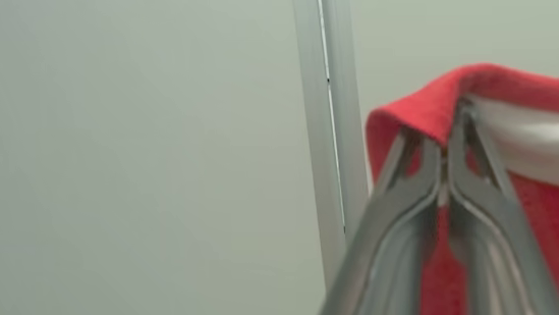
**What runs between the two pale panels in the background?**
grey metal-looking strips

**Tell me if the wall near 30,43 is beyond 40 centimeters from the camera. Answer yes or no.**
yes

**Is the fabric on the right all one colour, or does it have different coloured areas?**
It is mostly red, with a white area near the top fold.

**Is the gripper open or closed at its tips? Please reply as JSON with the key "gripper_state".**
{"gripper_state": "closed"}

**Does pixel 49,0 lie beyond 30 centimeters of the camera? Answer yes or no.**
yes

